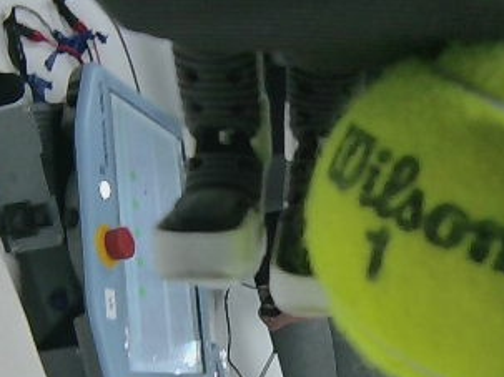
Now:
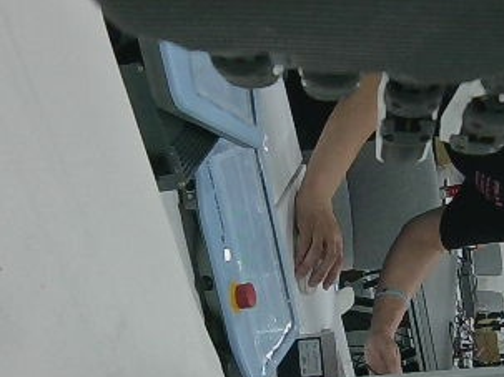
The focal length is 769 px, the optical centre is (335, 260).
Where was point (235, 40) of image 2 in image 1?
on the gripper
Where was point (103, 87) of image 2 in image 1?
out of view
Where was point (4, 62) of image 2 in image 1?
out of view
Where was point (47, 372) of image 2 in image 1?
out of view
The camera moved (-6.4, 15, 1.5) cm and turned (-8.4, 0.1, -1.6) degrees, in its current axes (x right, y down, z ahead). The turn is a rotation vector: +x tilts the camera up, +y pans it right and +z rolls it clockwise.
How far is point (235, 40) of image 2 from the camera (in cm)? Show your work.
Match in image 1: it moves with the camera, so can't triangulate
Estimated depth ≈ 9.5 cm
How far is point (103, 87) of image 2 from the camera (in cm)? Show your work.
Match in image 1: out of view, so can't triangulate
Estimated depth ≈ 57.9 cm
